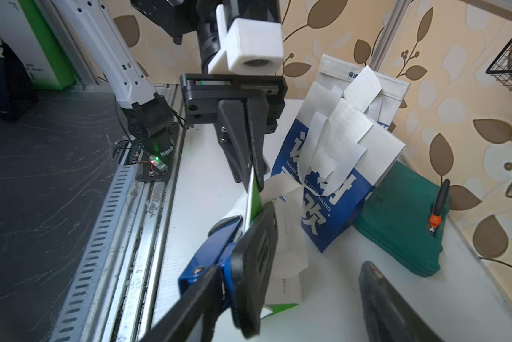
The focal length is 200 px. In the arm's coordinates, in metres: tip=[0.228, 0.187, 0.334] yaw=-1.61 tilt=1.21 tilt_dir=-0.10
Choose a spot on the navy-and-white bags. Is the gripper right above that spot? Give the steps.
Navy-and-white bags: at (319, 190)
Where the gripper would land: (255, 335)
Error right in the picture ≈ 0.098 m
Error up in the picture ≈ 0.205 m
Picture right, in the arm's axes = (cos(yaw), sin(yaw)) = (cos(-1.61), sin(-1.61)) = (-0.039, -0.999)
Picture up, in the arm's axes = (-sin(yaw), cos(yaw)) = (0.999, -0.039)
Move = error right · picture right + error up · picture up = 0.098 · (-0.039, -0.999) + 0.205 · (0.999, -0.039) = (0.201, -0.106) m
Goal = tip + move = (0.228, 0.187) + (0.201, -0.106) = (0.429, 0.081) m
Distance to move = √(0.201² + (-0.106)²) = 0.227 m
Lined up (within 0.02 m)? 0.227 ≥ 0.02, so no
